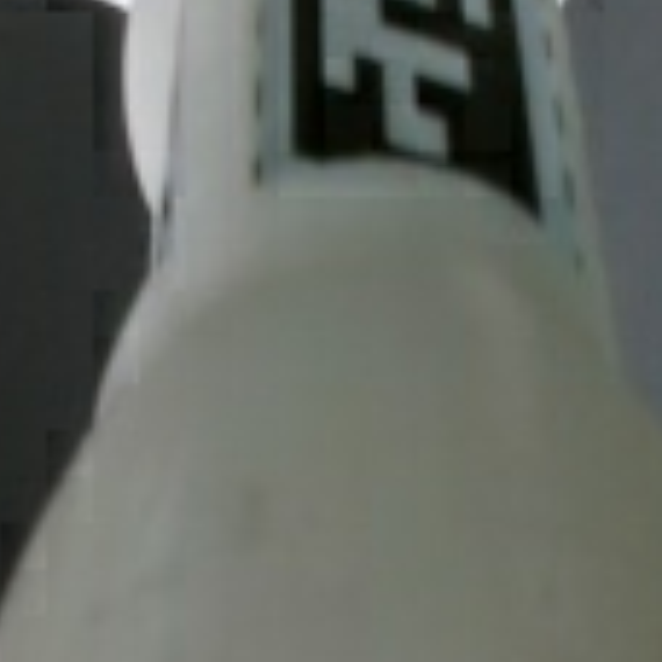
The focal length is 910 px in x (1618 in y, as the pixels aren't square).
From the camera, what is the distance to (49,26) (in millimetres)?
223

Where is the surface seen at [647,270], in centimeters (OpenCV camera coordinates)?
(8.9, -1.0, 26.3)

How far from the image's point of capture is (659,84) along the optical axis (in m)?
0.24

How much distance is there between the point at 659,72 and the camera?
23.8 centimetres

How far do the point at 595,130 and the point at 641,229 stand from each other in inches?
0.99

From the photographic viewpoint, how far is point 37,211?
9.65 inches

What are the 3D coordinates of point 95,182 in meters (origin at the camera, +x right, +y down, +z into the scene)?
(-0.063, -0.022, 0.242)

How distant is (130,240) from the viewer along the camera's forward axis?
250 millimetres

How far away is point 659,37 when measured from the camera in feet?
0.77

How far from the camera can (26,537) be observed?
11.68 inches

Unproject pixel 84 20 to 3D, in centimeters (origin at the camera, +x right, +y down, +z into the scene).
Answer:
(-6.0, -4.3, 22.3)

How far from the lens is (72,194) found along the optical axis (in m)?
0.24

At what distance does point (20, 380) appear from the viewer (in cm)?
26.9
